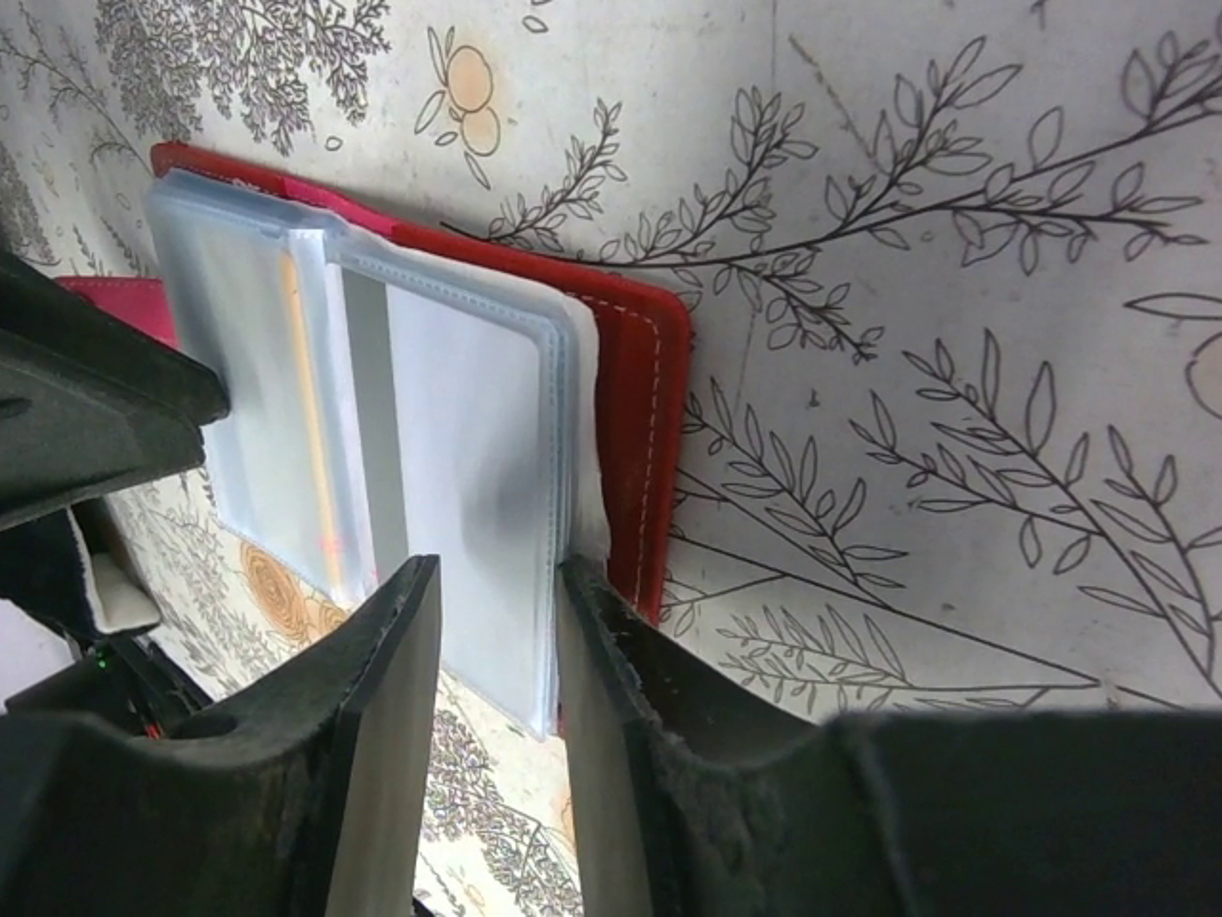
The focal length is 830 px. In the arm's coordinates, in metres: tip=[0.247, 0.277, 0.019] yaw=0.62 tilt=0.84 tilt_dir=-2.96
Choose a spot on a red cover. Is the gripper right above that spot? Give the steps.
Red cover: pixel (642, 316)
Going straight down, the gripper lands at: (508, 561)
Offset right in the image ≈ 0.018 m
Offset up in the image ≈ 0.050 m
Image right, in the arm's axes = (cos(yaw), sin(yaw)) = (cos(0.62), sin(0.62)) = (0.814, 0.581)
Image up, in the arm's axes = (-sin(yaw), cos(yaw)) = (-0.581, 0.814)
Move = offset right · image right + offset up · image up = 0.018 · (0.814, 0.581) + 0.050 · (-0.581, 0.814) = (-0.014, 0.051) m
Target = tip + move = (0.247, 0.277) + (-0.014, 0.051) = (0.233, 0.328) m
Distance to move = √((-0.014)² + 0.051²) = 0.053 m
Lined up (within 0.02 m)? 0.053 ≥ 0.02, so no
